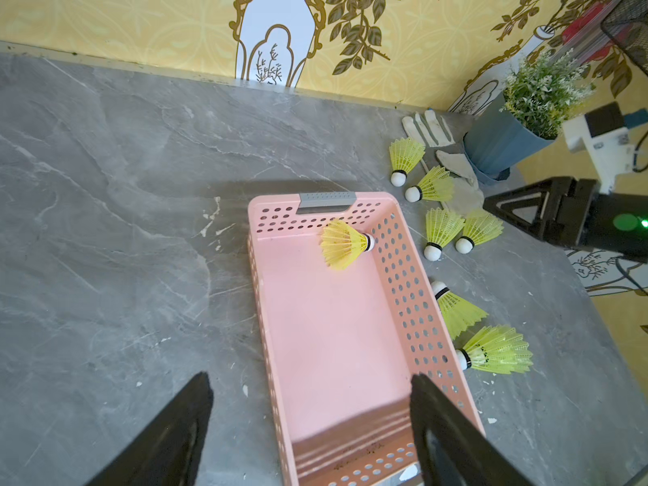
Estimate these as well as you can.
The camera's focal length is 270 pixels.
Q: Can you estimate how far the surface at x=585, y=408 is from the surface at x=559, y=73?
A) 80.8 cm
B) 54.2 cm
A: B)
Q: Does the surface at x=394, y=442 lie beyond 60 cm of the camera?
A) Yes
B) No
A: B)
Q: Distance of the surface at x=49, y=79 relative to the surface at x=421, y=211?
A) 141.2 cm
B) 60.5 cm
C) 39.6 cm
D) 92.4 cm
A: B)
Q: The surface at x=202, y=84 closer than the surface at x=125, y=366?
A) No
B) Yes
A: A)
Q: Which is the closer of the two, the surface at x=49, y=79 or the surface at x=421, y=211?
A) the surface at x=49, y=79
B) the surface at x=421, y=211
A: A)
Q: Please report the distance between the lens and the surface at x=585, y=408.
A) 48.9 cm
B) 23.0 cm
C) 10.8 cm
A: A)
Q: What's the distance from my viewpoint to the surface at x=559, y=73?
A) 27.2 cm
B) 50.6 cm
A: B)
